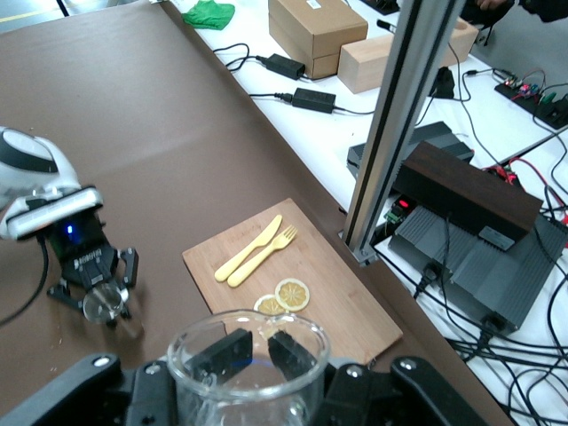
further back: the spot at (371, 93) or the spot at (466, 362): The spot at (371, 93).
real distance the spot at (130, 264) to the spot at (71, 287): 4.1 in.
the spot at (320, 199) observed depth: 28.3 in.
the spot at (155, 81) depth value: 37.5 in.
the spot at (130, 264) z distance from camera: 20.6 in.
